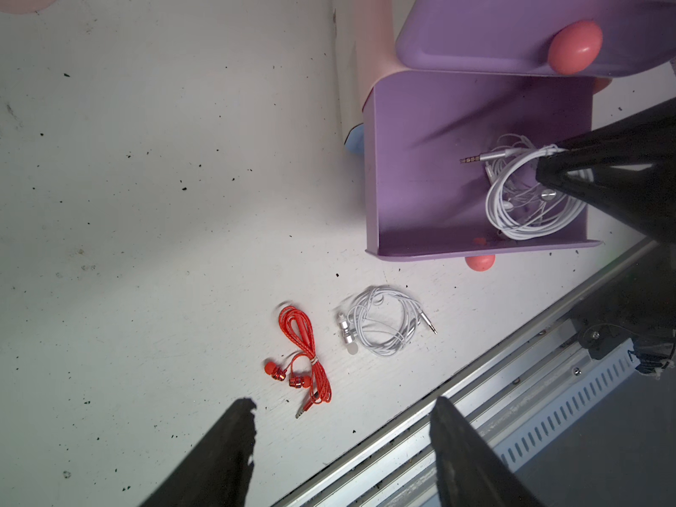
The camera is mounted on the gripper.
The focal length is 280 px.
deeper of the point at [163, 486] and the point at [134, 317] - The point at [134, 317]
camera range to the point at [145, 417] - 11.2 inches
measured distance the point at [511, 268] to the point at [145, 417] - 17.4 inches
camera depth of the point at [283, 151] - 12.5 inches
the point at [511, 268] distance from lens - 14.3 inches
